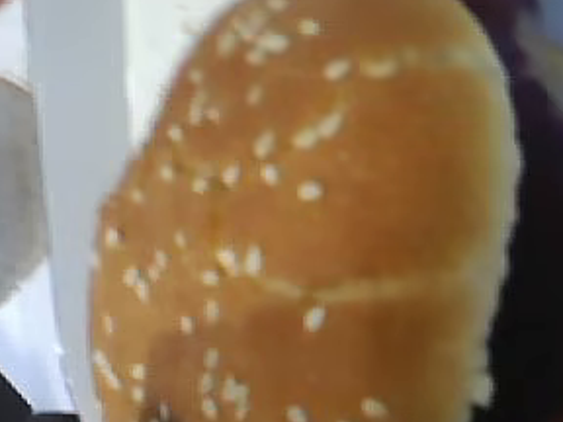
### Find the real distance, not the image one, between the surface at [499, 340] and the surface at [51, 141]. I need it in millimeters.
approximately 167 mm

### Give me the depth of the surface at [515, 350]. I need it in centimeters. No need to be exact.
approximately 12 cm

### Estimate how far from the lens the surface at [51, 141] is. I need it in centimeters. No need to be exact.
approximately 26 cm

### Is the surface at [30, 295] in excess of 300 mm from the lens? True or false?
true

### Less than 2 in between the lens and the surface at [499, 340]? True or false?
false

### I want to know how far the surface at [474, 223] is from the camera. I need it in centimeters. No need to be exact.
approximately 9 cm

